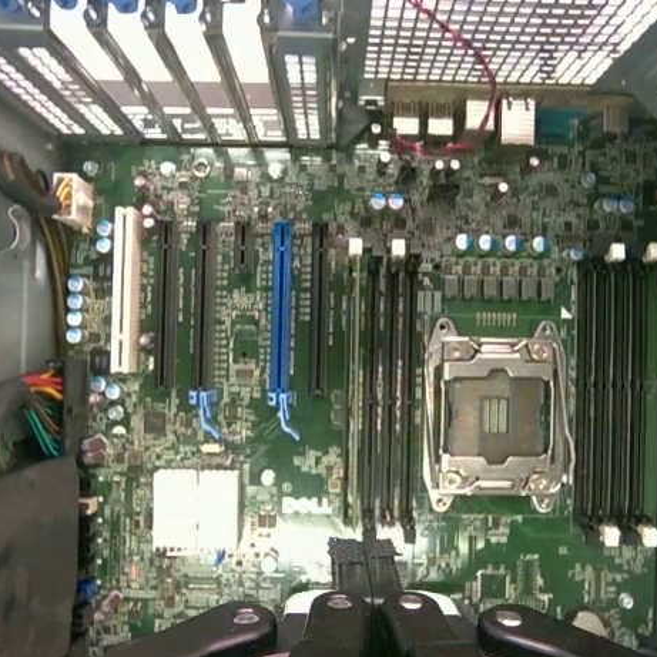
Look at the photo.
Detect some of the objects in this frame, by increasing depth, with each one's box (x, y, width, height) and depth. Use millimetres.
white expansion slot: [110, 207, 31, 166], 291 mm
blue expansion slot: [267, 221, 32, 221], 293 mm
black memory slot: [232, 221, 23, 54], 299 mm
black memory slot: [155, 218, 25, 171], 301 mm
silver cpu socket: [423, 318, 151, 194], 302 mm
black memory slot: [191, 222, 26, 167], 302 mm
black memory slot: [309, 224, 22, 171], 303 mm
black memory slot: [398, 255, 21, 289], 303 mm
black memory slot: [359, 257, 24, 273], 303 mm
black memory slot: [630, 268, 20, 254], 303 mm
black memory slot: [599, 268, 18, 252], 304 mm
black memory slot: [611, 265, 22, 259], 304 mm
black memory slot: [574, 265, 19, 258], 304 mm

